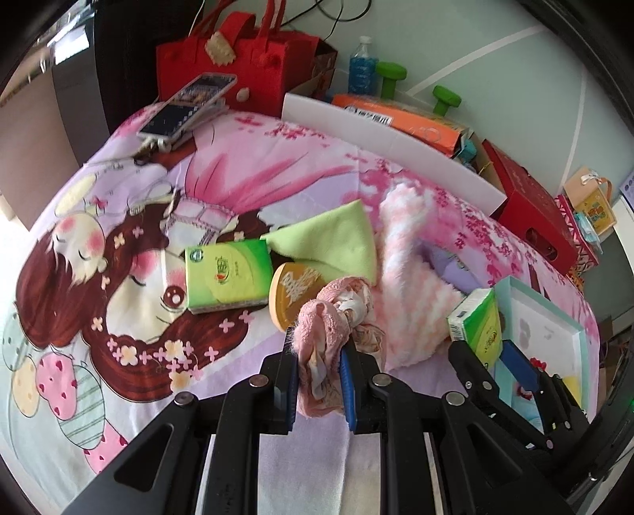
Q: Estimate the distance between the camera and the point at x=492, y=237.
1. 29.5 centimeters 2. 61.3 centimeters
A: 1. 29.5 centimeters
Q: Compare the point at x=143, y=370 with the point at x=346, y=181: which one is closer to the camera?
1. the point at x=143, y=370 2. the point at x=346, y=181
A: 1. the point at x=143, y=370
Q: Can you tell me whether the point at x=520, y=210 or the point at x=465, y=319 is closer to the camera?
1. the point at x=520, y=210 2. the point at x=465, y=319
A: 2. the point at x=465, y=319
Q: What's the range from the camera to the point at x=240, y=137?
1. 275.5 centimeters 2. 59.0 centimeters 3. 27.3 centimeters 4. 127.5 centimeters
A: 3. 27.3 centimeters
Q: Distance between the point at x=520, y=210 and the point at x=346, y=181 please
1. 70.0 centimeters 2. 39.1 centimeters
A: 2. 39.1 centimeters
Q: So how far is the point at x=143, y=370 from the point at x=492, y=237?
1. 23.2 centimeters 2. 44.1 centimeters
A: 2. 44.1 centimeters
